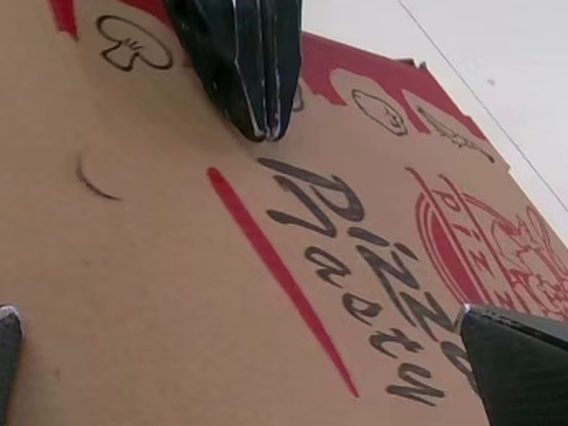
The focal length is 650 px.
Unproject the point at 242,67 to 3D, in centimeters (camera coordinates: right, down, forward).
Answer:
(-1.0, -3.4, 15.5)

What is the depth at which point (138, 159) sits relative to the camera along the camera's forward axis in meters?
0.141

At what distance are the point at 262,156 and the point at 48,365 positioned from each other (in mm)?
86

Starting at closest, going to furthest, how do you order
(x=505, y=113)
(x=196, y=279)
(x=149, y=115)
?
(x=196, y=279) → (x=149, y=115) → (x=505, y=113)

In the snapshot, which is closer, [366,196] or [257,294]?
[257,294]

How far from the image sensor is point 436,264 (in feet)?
0.603

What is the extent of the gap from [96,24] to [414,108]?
12.9cm

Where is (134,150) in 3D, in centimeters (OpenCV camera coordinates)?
(-3.3, -1.4, 14.3)

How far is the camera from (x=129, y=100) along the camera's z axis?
0.154 meters

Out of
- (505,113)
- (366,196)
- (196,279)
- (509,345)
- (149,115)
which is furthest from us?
(505,113)

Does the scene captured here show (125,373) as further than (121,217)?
No

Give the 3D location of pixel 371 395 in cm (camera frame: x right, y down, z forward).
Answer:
(1.7, 3.7, 13.1)

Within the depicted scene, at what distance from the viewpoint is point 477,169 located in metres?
0.248

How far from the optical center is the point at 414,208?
199 millimetres

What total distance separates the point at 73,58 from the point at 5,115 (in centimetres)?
2.7

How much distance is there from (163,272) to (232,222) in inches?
1.05

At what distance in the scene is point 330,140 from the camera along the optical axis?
0.196 meters

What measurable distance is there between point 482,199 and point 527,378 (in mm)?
152

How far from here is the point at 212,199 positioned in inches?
5.73

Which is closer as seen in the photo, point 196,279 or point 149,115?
point 196,279

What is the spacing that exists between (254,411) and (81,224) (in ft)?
0.155

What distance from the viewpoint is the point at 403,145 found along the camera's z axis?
0.225 meters

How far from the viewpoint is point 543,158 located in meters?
0.350
